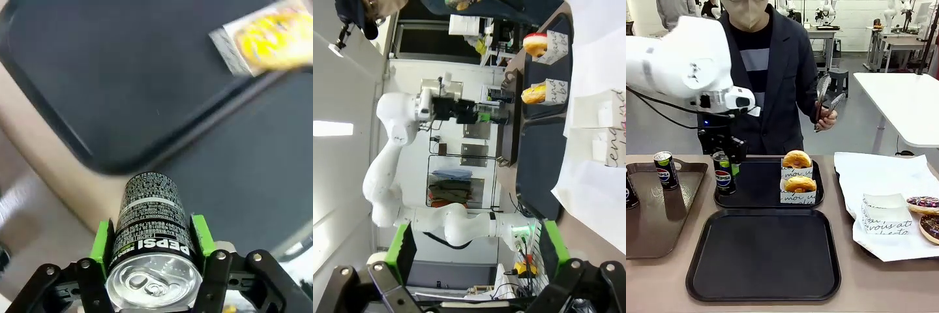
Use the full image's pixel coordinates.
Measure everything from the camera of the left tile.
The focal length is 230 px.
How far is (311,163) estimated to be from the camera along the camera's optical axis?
31.0 cm

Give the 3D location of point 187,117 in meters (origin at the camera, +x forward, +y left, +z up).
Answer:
(0.274, -0.037, 0.047)

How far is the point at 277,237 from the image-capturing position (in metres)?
0.352

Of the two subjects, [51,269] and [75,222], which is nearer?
[51,269]

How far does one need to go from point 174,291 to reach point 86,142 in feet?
0.698

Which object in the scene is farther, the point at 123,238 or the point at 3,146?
the point at 3,146

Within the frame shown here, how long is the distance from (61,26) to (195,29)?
0.152m

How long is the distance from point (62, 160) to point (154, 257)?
221 mm

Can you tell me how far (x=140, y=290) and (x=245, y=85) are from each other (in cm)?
25.3

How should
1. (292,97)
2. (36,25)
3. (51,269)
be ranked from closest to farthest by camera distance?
(51,269) → (36,25) → (292,97)

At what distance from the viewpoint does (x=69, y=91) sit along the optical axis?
0.252 metres

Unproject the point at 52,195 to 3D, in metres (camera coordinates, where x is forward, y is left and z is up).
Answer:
(0.292, 0.140, -0.051)

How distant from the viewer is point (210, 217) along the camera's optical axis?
12.75 inches

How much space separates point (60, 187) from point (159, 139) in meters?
0.145

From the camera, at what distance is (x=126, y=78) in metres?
0.253

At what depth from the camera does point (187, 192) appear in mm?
307

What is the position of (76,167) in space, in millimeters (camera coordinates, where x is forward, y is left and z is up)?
(285, 101, -14)

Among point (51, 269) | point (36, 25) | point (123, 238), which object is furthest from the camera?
point (36, 25)

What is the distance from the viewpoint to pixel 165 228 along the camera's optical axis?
11.5cm

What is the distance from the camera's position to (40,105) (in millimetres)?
253

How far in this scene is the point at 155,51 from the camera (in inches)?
9.69

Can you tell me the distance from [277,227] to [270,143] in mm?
152

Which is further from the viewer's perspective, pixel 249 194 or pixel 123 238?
pixel 249 194
